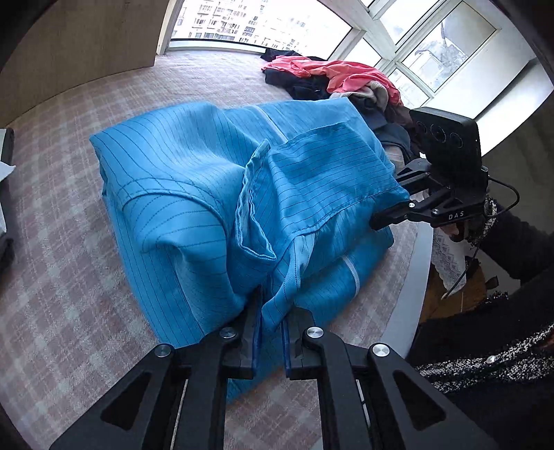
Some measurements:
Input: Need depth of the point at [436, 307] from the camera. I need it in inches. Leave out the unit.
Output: 42.8
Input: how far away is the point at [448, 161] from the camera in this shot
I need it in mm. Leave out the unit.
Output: 160
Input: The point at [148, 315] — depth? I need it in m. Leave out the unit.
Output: 0.108
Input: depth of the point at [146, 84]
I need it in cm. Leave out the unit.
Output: 23.5
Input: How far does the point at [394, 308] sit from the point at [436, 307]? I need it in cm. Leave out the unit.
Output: 131.5
